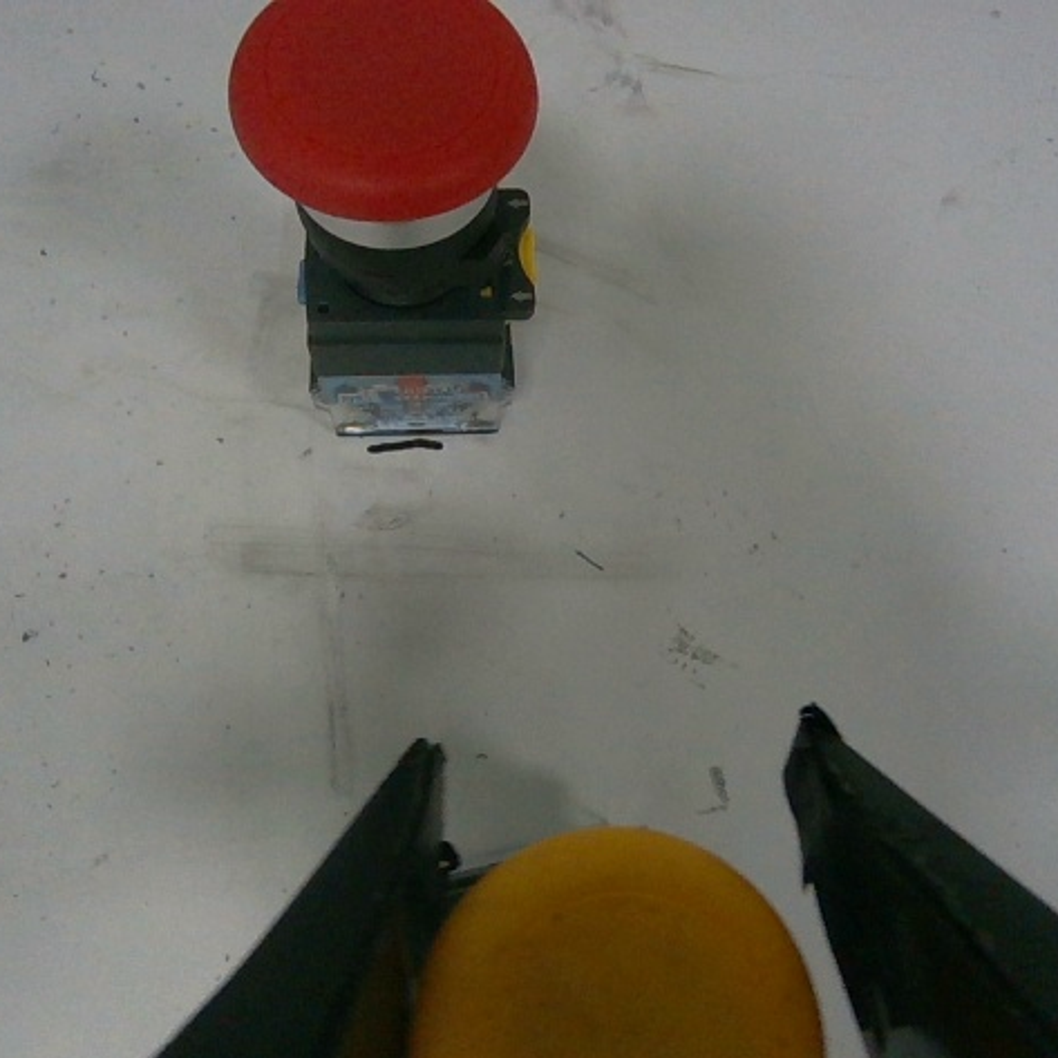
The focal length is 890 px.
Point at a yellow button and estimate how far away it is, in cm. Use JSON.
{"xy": [611, 951], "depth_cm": 7.5}
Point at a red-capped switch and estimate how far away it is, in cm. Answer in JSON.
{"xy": [383, 112], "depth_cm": 10.7}
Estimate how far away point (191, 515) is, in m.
0.168
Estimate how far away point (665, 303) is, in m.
0.188
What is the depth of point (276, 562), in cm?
16.7
